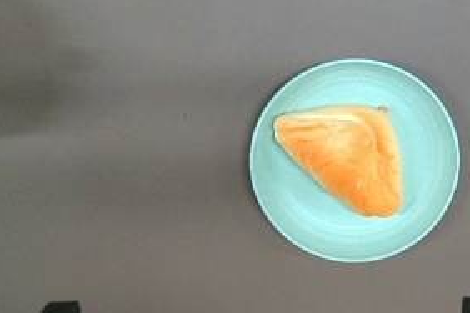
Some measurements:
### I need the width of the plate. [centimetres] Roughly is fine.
20 centimetres

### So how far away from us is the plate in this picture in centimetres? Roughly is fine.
63 centimetres

